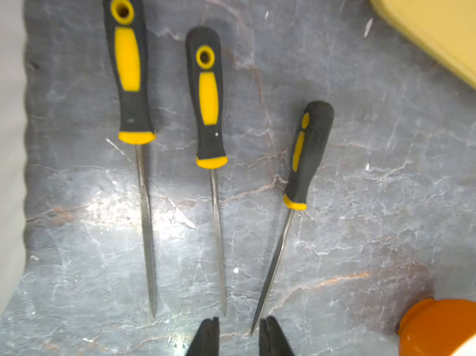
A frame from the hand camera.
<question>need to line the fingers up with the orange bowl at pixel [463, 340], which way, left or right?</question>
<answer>Right.</answer>
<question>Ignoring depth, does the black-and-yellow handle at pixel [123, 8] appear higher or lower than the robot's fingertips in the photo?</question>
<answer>Higher.</answer>
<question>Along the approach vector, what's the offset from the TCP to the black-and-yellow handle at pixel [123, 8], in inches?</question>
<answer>Approx. 2.2in.</answer>
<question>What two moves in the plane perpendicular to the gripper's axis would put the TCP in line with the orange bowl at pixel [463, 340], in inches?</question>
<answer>Right by 7.1in, down by 4.0in.</answer>
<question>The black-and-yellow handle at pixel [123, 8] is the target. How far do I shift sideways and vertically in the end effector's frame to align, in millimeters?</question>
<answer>Left by 48mm, up by 105mm.</answer>
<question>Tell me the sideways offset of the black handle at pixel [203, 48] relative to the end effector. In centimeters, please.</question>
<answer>Left by 1.7cm.</answer>
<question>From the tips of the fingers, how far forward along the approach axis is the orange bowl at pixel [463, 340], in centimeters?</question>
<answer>Approx. 6.5cm.</answer>
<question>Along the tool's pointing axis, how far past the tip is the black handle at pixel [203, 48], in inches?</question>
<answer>Approx. 2.4in.</answer>
